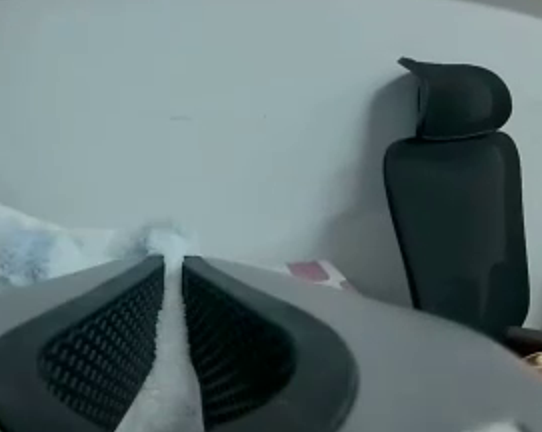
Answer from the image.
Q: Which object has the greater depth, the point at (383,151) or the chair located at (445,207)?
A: The point at (383,151).
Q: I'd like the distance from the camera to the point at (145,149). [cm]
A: Approximately 54.2 cm.
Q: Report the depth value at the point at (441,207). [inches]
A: Approximately 22.0 in.
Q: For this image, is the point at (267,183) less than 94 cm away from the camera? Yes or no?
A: Yes.
